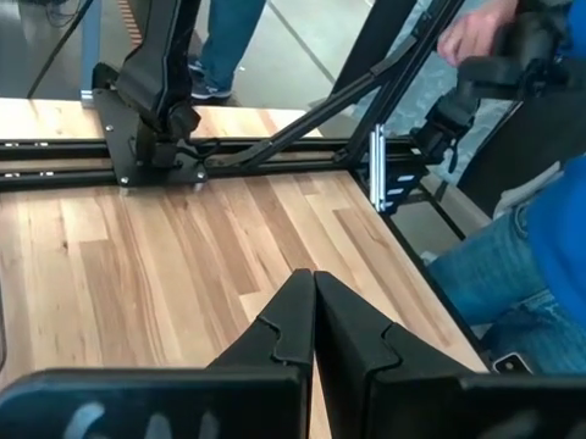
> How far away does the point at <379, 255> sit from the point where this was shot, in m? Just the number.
0.655
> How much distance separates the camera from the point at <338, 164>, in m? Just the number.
0.762
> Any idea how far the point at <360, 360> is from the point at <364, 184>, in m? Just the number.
0.721
